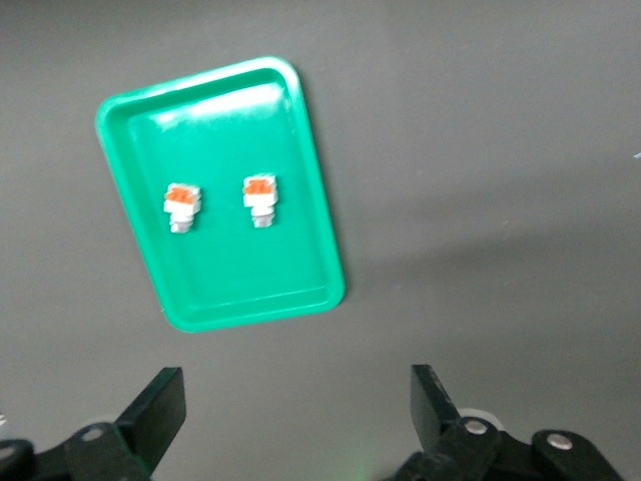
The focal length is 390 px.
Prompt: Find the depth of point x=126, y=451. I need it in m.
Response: 0.093 metres

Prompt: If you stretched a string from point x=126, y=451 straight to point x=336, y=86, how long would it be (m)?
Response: 0.461 metres

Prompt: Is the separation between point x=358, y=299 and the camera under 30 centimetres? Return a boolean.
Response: False

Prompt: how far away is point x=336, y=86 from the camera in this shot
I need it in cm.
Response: 47.8 centimetres

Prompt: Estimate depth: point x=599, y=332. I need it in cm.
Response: 54.8 centimetres

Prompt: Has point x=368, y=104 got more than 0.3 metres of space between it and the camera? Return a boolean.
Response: True

